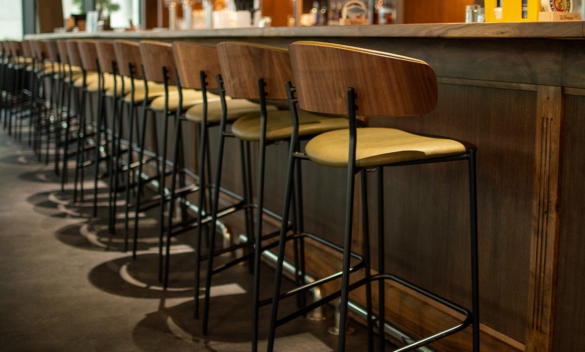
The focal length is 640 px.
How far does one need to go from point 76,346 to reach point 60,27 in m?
7.69

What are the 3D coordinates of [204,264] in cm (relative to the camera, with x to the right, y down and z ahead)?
(-40, 40, 292)

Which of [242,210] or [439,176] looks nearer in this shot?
[439,176]

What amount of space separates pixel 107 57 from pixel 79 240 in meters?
0.95

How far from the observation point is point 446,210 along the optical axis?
1.93 meters

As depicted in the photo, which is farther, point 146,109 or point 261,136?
point 146,109

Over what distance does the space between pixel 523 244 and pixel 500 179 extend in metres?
0.18

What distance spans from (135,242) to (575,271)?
2.03 m

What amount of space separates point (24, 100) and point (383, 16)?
5.84 m

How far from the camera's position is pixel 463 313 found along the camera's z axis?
1.62 meters

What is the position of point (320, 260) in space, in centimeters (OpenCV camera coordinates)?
(11, 34, 257)

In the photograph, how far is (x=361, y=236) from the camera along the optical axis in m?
2.31

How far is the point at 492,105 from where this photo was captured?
173 centimetres

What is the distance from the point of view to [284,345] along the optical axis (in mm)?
2109

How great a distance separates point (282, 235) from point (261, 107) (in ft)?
1.26

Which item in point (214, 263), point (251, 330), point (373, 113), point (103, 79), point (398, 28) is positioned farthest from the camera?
point (103, 79)

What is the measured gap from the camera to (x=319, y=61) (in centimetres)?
143

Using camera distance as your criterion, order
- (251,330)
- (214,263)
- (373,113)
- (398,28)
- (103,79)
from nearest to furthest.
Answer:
1. (373,113)
2. (398,28)
3. (251,330)
4. (214,263)
5. (103,79)

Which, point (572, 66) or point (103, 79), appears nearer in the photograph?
point (572, 66)

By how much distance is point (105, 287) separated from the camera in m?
2.65

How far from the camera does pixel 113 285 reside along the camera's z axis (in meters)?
2.67

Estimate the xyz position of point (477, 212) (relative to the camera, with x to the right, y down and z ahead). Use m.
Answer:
(0.53, 0.10, 1.82)

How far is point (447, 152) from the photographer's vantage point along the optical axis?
1.51m
